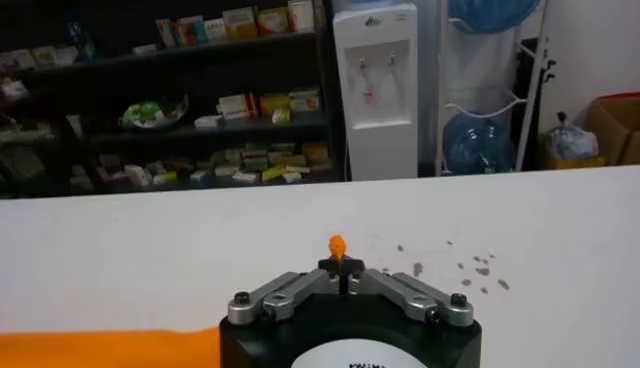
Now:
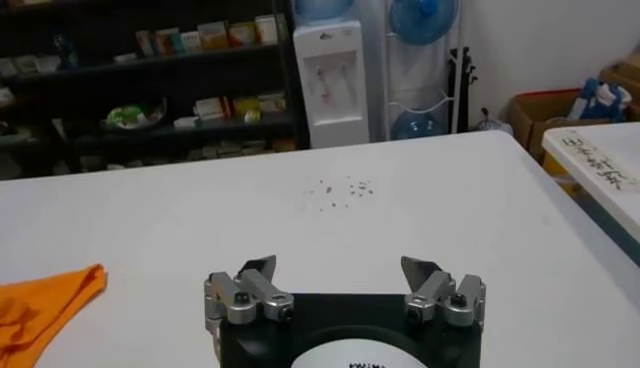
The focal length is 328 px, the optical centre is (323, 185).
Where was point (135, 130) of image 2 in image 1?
[153, 129]
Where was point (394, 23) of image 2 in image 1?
[460, 5]
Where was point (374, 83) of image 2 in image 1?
[424, 80]
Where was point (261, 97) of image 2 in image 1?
[292, 94]
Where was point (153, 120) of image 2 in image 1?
[172, 118]
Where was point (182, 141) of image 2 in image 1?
[203, 143]
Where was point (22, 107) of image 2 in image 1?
[34, 102]
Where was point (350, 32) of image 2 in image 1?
[403, 17]
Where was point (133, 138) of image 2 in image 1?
[151, 138]
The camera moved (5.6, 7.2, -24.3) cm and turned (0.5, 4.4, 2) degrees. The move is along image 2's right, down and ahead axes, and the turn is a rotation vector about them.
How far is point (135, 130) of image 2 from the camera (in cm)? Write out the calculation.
Same point in image 1: (153, 129)
Lens distortion: small
Without the rotation = (153, 129) rotated by (-0.5, -4.4, -2) degrees = (118, 136)
Disparity in x = 118 − 135 = -17 px
Pixels from centre = 118 − 323 = -205 px
Depth = (focal length × move right − pixels from centre × move ahead) ÷ disparity = (328 × 5.6 − (-205) × (-24.3)) ÷ (-17) = (1836.8 − 4981.5) ÷ (-17) = -3144.7 ÷ (-17) = 185.0 cm
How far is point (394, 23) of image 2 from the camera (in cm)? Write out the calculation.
Same point in image 1: (460, 5)
Lens distortion: small
Without the rotation = (460, 5) rotated by (-0.5, -4.4, -2) degrees = (425, 10)
Disparity in x = 425 − 394 = 31 px
Pixels from centre = 425 − 323 = 102 px
Depth = (focal length × move right − pixels from centre × move ahead) ÷ disparity = (328 × 5.6 − 102 × (-24.3)) ÷ 31 = (1836.8 − (-2478.6)) ÷ 31 = 4315.4 ÷ 31 = 139.2 cm
